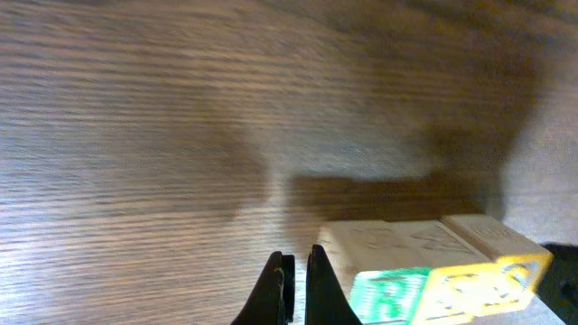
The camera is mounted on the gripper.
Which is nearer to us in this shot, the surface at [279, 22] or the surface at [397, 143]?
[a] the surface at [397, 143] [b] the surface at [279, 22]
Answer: b
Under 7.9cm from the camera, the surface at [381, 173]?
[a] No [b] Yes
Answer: a
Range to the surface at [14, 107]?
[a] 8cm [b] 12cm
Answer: a
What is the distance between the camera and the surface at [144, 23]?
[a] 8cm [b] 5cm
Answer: a
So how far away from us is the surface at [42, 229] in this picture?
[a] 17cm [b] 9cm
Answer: b
